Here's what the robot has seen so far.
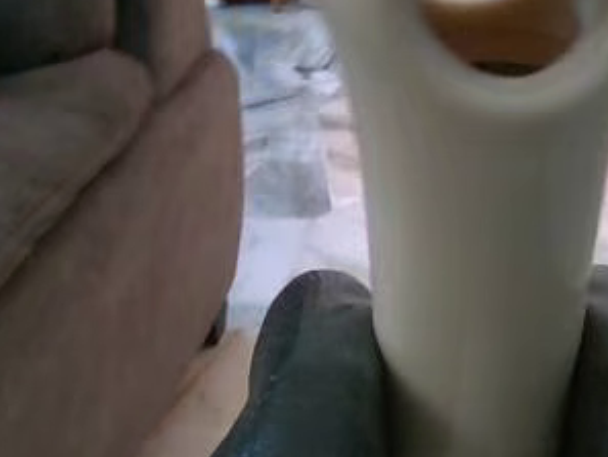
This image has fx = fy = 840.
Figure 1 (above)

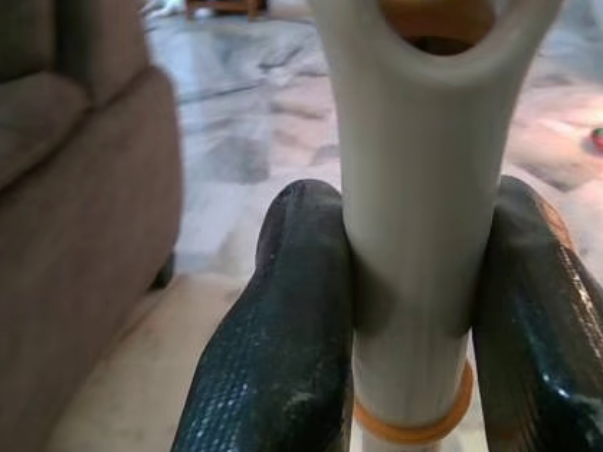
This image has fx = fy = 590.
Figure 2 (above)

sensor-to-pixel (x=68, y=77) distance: 33.4 inches
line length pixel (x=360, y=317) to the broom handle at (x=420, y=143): 1.3 inches
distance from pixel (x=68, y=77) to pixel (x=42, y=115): 3.0 inches
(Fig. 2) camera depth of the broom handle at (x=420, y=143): 2.5 inches
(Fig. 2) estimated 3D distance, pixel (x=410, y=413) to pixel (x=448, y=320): 1.0 inches
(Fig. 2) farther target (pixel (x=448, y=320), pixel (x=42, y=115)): Pixel (x=42, y=115)
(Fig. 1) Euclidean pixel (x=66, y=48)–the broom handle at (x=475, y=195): 35.3 inches
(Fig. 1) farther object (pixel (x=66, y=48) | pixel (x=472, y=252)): Pixel (x=66, y=48)
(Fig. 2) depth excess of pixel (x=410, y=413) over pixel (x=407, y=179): 1.4 inches
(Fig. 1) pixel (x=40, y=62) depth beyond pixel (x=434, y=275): 32.6 inches
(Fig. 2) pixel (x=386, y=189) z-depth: 2.8 inches
